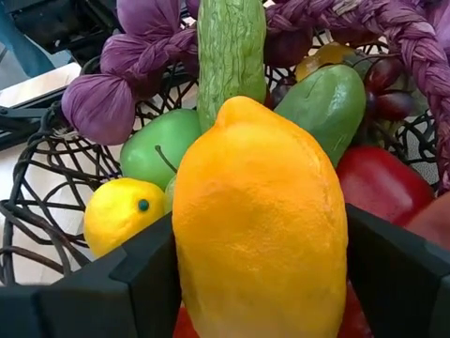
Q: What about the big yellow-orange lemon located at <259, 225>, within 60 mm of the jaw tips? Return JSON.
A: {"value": true}
